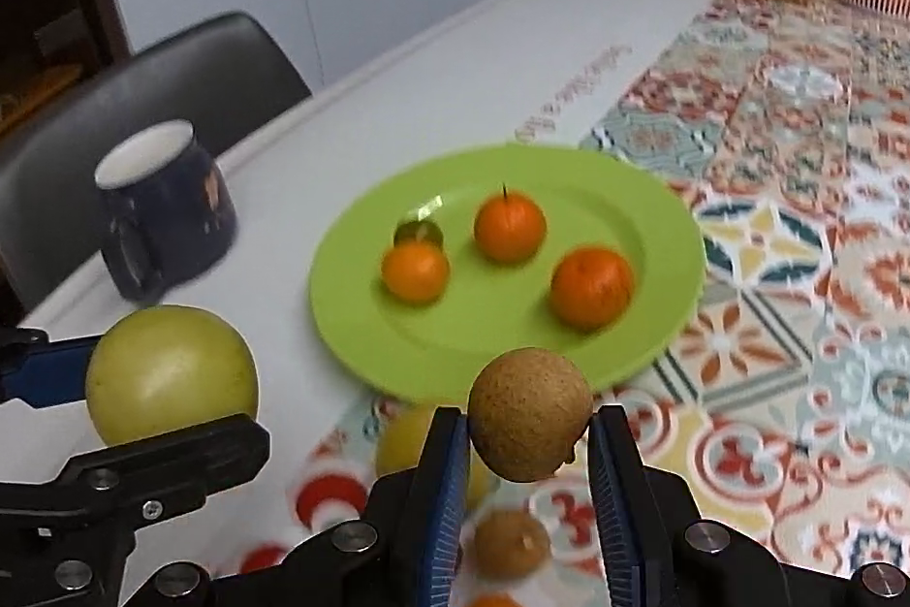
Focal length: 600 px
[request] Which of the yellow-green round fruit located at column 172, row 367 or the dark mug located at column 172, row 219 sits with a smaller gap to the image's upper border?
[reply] the dark mug
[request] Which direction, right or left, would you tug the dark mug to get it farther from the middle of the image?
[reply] left
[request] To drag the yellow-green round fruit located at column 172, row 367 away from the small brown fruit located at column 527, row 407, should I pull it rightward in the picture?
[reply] no
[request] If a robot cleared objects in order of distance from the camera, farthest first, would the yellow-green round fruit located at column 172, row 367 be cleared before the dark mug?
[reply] no
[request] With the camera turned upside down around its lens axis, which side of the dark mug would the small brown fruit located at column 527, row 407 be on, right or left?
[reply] left
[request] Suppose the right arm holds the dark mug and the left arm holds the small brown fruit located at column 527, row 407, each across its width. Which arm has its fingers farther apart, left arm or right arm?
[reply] right arm
